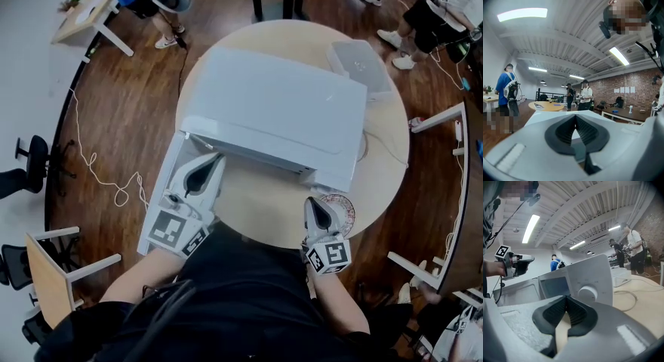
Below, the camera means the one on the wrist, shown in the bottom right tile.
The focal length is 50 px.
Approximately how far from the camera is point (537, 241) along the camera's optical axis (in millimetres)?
2038

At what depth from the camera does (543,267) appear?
2.661 meters

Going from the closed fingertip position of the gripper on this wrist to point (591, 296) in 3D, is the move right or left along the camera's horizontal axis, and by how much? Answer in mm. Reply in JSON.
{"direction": "right", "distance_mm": 57}

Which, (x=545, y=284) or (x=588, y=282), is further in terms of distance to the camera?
(x=545, y=284)

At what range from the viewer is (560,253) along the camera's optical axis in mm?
3692

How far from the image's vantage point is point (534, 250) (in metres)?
2.285

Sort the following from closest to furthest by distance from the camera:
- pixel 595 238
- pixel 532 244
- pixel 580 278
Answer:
1. pixel 580 278
2. pixel 532 244
3. pixel 595 238

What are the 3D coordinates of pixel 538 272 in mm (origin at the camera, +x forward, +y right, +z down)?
(2394, -1804, 71)

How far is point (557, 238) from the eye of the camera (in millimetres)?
2816

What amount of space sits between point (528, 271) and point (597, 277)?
113.22 inches

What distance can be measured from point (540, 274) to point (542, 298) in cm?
259.5

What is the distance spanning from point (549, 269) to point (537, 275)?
78.8cm

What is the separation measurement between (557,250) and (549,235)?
4.294ft

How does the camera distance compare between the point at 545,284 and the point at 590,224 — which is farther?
the point at 590,224

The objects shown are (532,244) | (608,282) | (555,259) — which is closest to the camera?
(608,282)

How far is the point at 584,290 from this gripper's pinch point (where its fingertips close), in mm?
46

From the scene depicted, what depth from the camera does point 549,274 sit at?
0.252m

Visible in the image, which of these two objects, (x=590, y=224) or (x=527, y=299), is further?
(x=590, y=224)

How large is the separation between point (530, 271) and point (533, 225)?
6.647ft

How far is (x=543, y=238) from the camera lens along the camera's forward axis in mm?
2352

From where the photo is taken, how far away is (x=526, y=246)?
194.1 centimetres

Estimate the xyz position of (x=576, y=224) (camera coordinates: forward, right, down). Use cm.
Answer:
(214.2, 20.0, -230.6)

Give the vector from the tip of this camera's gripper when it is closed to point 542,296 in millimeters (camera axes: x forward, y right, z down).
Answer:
(247, -211, 150)

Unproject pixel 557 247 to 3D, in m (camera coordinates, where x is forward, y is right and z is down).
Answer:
(3.519, -1.155, -1.759)

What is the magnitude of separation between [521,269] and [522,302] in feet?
0.770

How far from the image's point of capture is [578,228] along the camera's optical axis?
95.48 inches

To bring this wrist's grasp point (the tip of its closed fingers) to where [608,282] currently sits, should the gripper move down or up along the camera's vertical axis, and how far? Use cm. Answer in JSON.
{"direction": "up", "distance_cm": 3.1}
